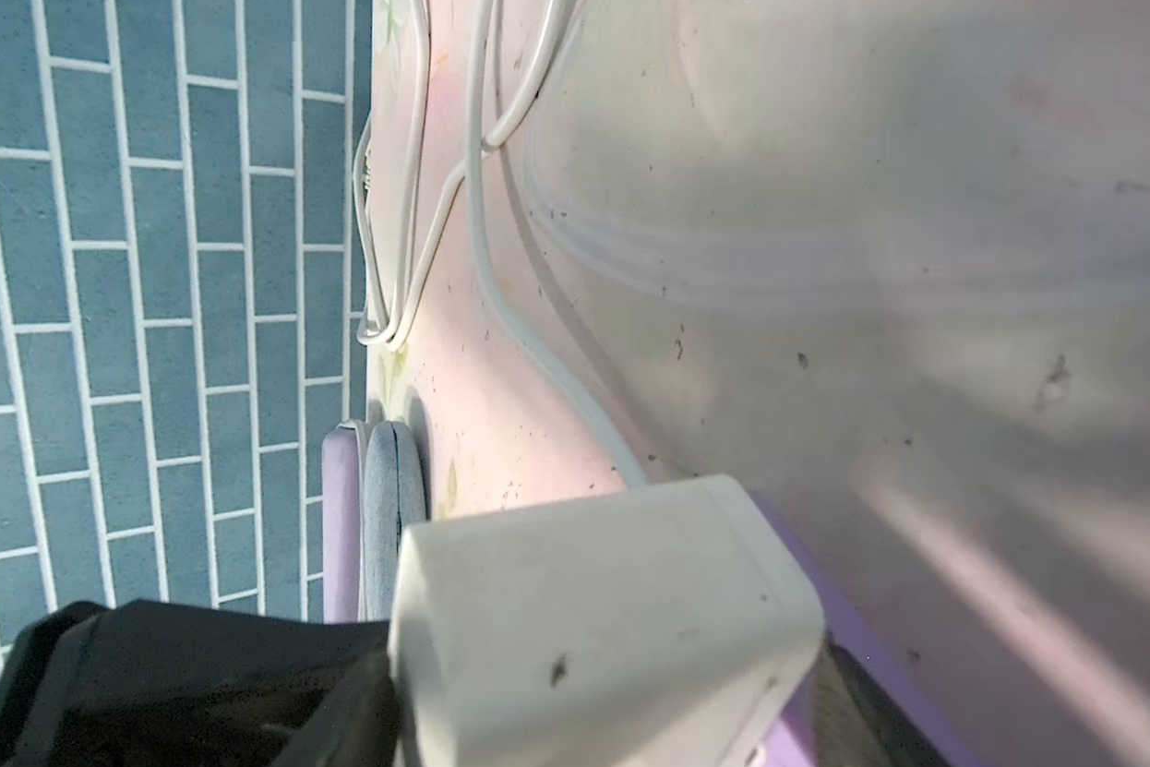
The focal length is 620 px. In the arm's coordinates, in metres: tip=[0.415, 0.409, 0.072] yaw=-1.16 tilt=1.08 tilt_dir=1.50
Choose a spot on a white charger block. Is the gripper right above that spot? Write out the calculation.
White charger block: at (609, 629)
Where the gripper would land: (839, 586)
Error right in the picture ≈ 0.017 m, ignoring height (the point only appears left of the landing spot because of the viewpoint)
Error up in the picture ≈ 0.017 m, ignoring height (the point only appears below the landing spot because of the viewpoint)
Picture right, in the arm's axes = (cos(yaw), sin(yaw)) = (cos(-1.16), sin(-1.16)) = (0.399, -0.917)
Picture up, in the arm's axes = (-sin(yaw), cos(yaw)) = (0.917, 0.399)
Move = error right · picture right + error up · picture up = 0.017 · (0.399, -0.917) + 0.017 · (0.917, 0.399) = (0.022, -0.009) m
New position = tip + move = (0.415, 0.409) + (0.022, -0.009) = (0.437, 0.400) m
Distance to move = √(0.022² + (-0.009)²) = 0.024 m
Lined up (within 0.02 m)? 0.024 ≥ 0.02, so no
